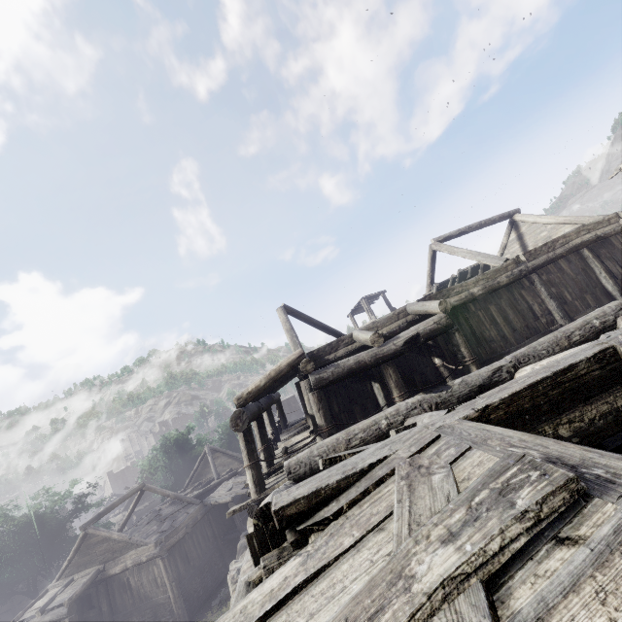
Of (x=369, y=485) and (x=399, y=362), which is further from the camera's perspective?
(x=399, y=362)

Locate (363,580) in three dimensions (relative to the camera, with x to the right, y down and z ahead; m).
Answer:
(0.33, 1.68, 1.93)

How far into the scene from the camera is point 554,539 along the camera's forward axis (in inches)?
55.6

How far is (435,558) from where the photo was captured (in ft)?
5.15

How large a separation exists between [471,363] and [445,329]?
46.6 inches

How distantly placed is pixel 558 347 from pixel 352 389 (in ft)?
21.6

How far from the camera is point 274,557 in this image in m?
2.96

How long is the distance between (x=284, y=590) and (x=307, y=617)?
0.38 meters

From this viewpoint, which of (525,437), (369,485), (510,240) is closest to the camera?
(525,437)

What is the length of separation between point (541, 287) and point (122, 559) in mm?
27646

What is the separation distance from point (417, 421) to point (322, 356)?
6987mm

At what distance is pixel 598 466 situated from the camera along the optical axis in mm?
1683

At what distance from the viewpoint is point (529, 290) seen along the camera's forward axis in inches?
464

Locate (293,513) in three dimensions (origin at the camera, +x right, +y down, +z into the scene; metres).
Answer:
(-0.17, 1.96, 3.01)

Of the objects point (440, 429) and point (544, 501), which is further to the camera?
point (440, 429)

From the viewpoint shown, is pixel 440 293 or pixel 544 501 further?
pixel 440 293

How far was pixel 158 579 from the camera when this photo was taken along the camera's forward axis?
18828 millimetres

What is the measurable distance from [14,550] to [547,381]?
42.4 metres

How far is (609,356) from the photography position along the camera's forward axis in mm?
3445

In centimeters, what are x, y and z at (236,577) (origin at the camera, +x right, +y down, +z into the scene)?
(-364, 1307, 1523)

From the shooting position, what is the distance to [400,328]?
37.3ft

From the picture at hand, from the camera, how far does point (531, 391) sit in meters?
3.34

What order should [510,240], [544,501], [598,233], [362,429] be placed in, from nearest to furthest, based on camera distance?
[544,501] < [362,429] < [598,233] < [510,240]
